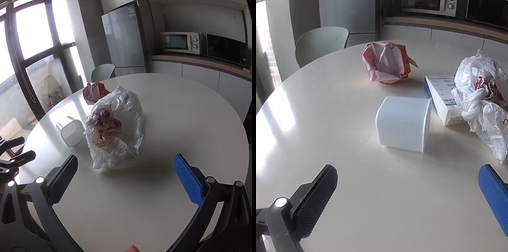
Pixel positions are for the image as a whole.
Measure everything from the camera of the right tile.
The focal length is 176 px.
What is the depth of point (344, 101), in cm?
31.3
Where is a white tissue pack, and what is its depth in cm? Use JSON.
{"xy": [403, 126], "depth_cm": 20.1}
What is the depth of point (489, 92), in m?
0.212
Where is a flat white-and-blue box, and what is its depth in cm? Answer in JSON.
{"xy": [443, 98], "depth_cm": 27.0}
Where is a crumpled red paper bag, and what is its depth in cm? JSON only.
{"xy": [386, 64], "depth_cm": 33.2}
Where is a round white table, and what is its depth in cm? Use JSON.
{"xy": [336, 215], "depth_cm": 15.2}
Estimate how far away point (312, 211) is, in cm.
7.0
